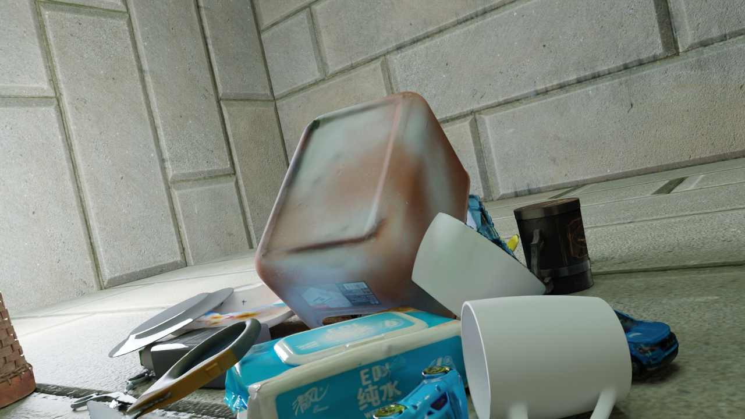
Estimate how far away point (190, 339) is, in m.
0.612
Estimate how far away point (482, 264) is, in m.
0.443
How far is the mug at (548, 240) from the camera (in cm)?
66.0
